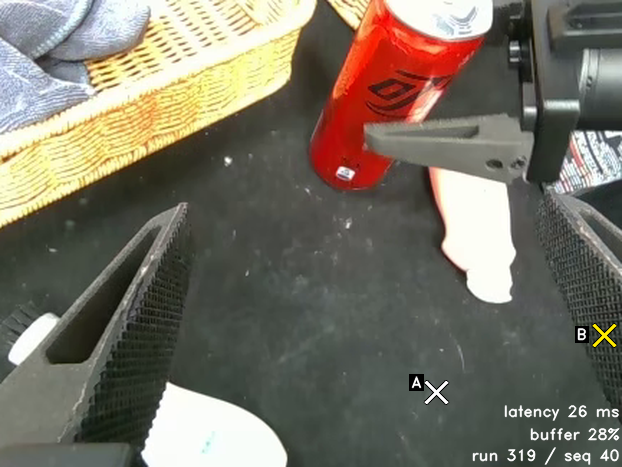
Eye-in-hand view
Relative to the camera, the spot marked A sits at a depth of 28.1 centimetres.
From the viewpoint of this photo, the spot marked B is 9.6 centimetres away.
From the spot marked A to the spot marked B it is 20.0 centimetres.
